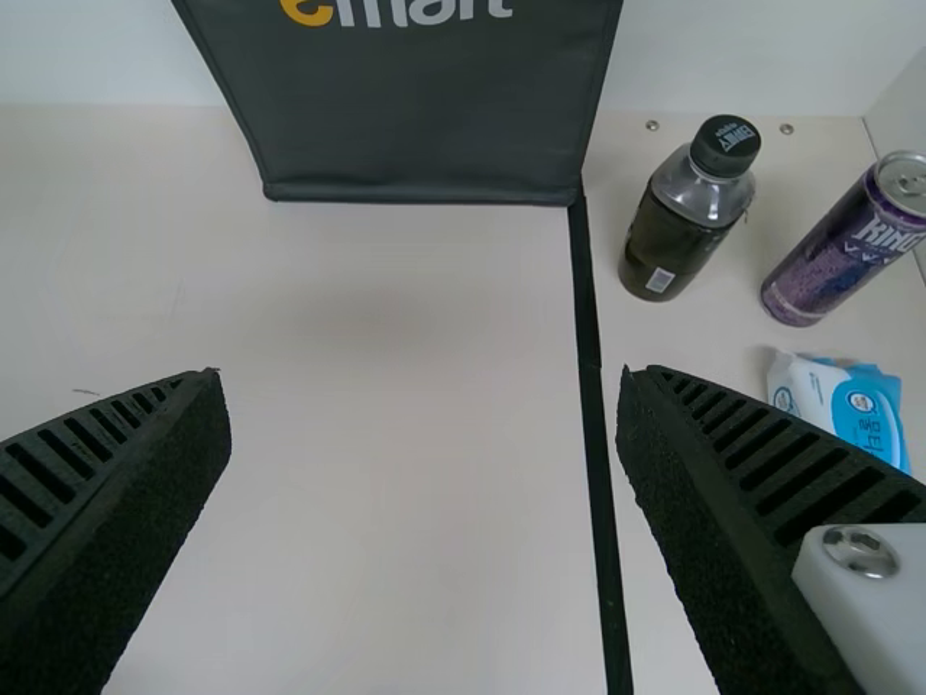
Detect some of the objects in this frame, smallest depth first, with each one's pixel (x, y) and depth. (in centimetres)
purple beverage can: [880, 219], 37.3 cm
dark plastic bottle: [692, 201], 39.9 cm
blue white wipes pack: [858, 404], 42.0 cm
dark gray shopping bag: [345, 100], 45.0 cm

